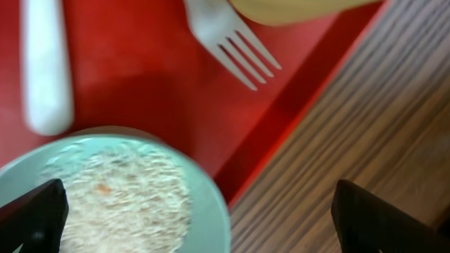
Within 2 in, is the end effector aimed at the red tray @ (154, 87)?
yes
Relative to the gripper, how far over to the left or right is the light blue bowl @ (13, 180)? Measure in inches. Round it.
left 4 in
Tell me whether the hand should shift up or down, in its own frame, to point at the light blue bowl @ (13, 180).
down
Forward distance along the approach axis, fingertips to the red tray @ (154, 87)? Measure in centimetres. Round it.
8 cm
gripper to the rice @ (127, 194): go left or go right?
left
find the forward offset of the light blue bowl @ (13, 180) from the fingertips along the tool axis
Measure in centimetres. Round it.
4 cm
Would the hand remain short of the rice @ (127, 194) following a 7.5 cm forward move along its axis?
no
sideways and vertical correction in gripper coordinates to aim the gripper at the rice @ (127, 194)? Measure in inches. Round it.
left 2 in and down 2 in
